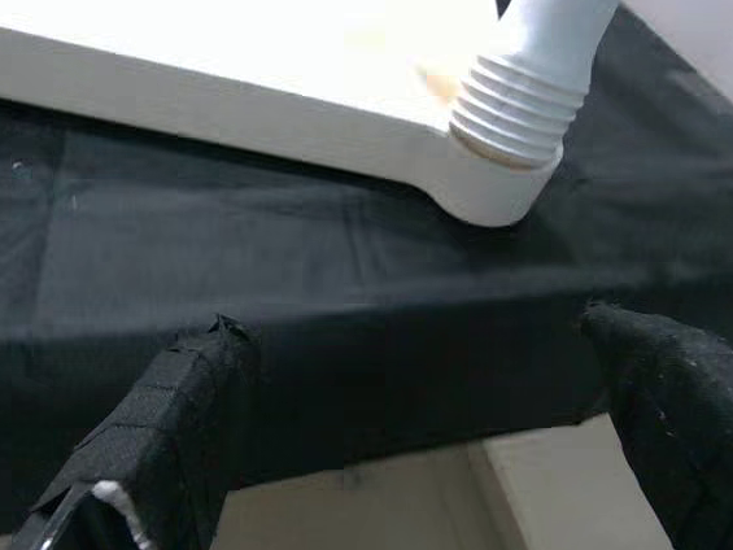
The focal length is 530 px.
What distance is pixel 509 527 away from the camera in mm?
805

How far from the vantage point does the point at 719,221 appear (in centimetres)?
27.0

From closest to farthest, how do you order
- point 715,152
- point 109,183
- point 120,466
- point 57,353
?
1. point 120,466
2. point 57,353
3. point 109,183
4. point 715,152

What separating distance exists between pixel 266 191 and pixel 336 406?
0.306 ft

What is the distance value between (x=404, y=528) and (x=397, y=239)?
72.6cm

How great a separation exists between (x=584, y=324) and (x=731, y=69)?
43.7 cm

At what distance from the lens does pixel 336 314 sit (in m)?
0.196

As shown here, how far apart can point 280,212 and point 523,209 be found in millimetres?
105

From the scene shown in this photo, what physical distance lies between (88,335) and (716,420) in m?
0.169

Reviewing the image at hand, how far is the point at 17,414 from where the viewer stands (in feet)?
0.581

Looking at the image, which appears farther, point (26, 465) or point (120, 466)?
point (26, 465)

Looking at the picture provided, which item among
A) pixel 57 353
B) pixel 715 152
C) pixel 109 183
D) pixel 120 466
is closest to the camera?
pixel 120 466

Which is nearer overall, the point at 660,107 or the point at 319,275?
the point at 319,275

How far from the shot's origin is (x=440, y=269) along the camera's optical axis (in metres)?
0.214

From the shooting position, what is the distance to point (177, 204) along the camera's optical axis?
20.8cm

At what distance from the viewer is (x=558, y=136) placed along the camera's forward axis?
223 mm

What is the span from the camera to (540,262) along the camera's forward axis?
227 millimetres

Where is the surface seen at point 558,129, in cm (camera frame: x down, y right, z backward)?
(-6.0, 8.0, -21.9)

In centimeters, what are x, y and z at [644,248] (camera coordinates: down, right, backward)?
(-1.2, 13.1, -24.6)

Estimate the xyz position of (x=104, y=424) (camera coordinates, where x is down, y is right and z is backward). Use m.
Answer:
(0.019, -0.033, -0.068)

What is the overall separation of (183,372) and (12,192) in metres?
0.162

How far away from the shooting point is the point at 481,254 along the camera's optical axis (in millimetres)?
224
